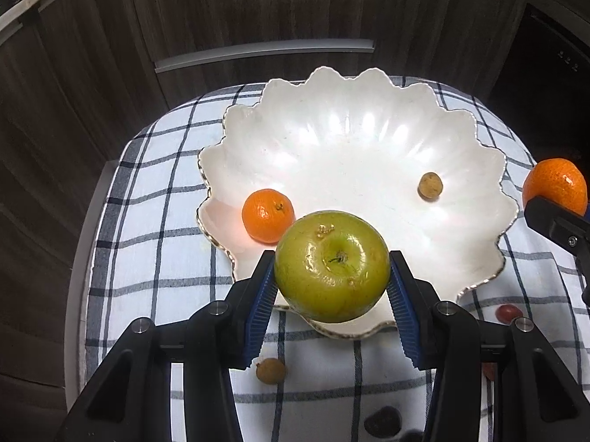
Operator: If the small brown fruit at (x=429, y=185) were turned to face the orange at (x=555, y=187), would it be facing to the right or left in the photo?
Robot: Right
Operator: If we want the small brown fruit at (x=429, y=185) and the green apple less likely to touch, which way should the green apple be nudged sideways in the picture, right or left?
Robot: Left
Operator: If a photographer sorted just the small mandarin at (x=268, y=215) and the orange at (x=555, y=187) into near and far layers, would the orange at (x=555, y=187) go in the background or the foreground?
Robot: The foreground
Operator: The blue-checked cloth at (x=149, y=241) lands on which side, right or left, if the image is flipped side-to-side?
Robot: Right
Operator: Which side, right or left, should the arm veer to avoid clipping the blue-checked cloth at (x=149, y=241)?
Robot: Right
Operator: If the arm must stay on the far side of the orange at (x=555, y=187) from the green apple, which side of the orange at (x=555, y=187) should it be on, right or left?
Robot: Right
